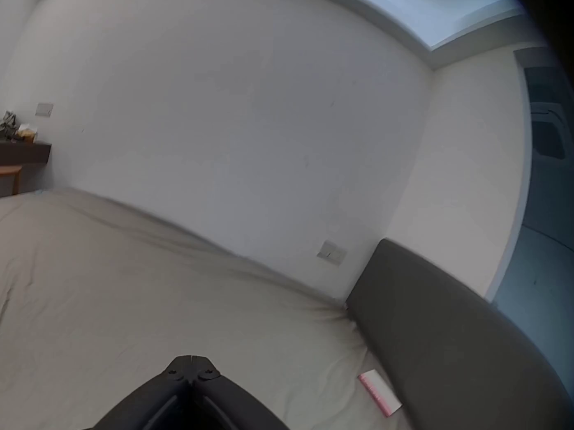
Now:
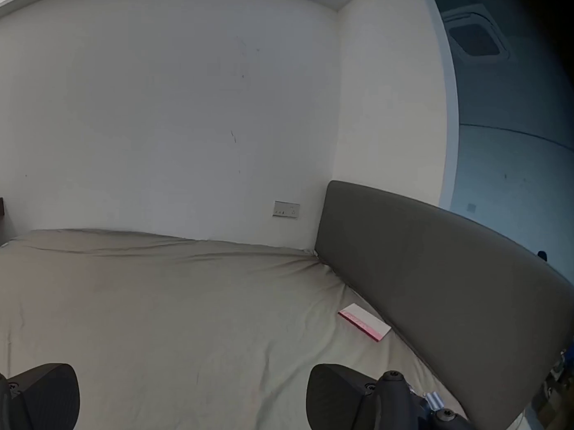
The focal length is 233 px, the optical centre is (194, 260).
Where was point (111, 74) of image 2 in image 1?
[202, 60]
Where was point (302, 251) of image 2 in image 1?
[334, 299]
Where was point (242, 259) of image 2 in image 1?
[277, 290]
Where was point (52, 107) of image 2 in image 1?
[132, 72]
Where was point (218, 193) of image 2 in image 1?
[272, 214]
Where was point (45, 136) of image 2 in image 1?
[115, 98]
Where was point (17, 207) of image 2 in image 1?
[63, 159]
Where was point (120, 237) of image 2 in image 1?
[159, 224]
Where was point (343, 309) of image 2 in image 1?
[363, 374]
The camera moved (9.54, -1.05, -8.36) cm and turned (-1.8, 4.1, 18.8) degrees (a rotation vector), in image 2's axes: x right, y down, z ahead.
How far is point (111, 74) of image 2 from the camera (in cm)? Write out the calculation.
In image 1: (202, 60)
Lens distortion: too large to triangulate
Depth: about 105.3 cm
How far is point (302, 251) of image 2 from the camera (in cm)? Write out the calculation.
In image 1: (334, 299)
Lens distortion: too large to triangulate
Depth: about 146.8 cm
